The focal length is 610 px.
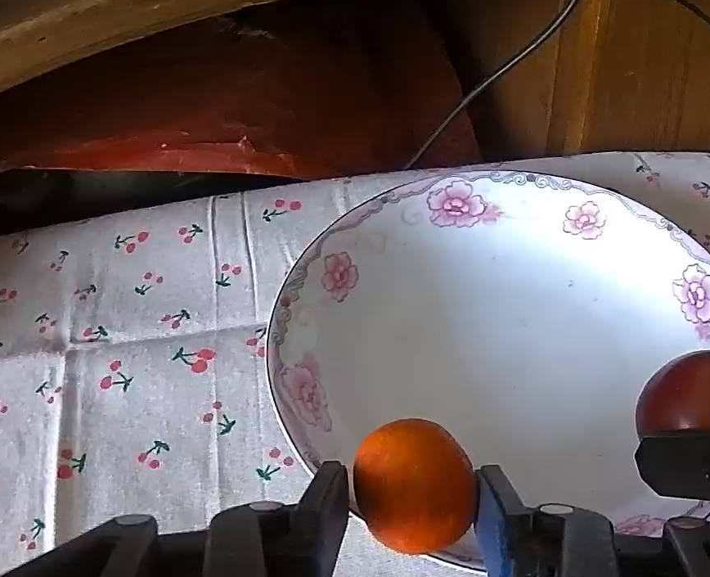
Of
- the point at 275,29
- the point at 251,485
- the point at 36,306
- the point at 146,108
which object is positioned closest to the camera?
the point at 251,485

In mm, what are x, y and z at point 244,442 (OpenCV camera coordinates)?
(-42, 57, 220)

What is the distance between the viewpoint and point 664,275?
0.769ft

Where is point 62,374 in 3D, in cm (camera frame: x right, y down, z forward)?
(-13.0, 3.5, 24.5)

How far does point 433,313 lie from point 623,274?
0.086m

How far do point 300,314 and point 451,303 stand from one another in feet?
0.213

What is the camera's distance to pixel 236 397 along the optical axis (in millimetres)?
234

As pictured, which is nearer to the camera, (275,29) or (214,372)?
(214,372)

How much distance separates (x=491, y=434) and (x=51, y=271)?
23.4 cm

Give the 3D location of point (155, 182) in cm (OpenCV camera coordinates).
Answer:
(-10.8, -5.8, 31.6)

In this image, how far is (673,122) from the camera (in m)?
0.304

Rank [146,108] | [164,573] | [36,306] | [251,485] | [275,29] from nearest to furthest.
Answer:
[164,573] < [251,485] < [36,306] < [146,108] < [275,29]

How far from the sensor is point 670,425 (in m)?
0.148

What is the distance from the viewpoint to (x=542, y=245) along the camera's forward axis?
0.264 m

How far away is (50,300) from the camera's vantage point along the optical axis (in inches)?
10.98

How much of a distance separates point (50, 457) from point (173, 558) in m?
0.158

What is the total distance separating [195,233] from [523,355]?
0.165 metres

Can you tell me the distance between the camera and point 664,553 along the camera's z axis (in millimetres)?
83

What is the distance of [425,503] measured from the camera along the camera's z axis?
133 millimetres

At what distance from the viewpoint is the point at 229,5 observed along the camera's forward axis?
212mm

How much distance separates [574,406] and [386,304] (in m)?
0.086

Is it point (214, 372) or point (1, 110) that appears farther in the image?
point (1, 110)

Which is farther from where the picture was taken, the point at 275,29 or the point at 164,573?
the point at 275,29
